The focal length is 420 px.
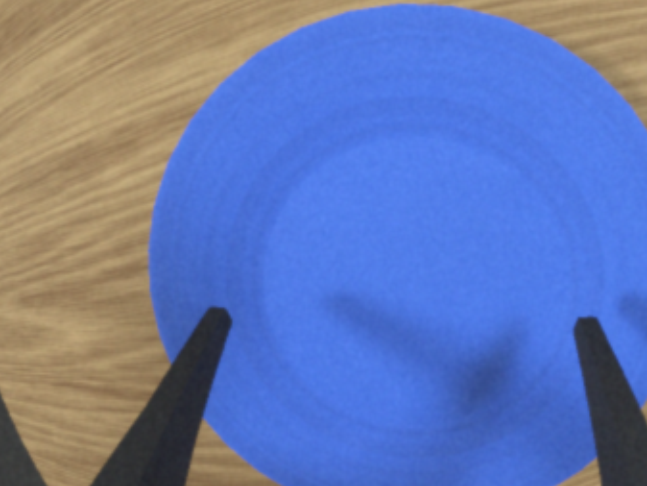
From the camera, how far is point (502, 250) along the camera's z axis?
0.135m

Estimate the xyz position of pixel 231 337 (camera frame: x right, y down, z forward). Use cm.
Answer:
(-3.7, 3.7, 16.0)

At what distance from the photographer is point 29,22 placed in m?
0.184

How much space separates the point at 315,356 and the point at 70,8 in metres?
0.210

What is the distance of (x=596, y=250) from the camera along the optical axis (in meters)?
0.122

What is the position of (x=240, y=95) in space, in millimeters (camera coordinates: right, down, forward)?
(-30, -48, 135)

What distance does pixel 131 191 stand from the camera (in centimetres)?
17.4

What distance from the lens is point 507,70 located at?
0.374 ft

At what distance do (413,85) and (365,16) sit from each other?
0.091ft

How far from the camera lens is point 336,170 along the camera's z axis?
145 millimetres

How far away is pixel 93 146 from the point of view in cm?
17.8

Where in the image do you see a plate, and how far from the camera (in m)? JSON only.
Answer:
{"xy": [415, 258], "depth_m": 0.143}

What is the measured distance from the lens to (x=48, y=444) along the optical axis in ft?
0.763
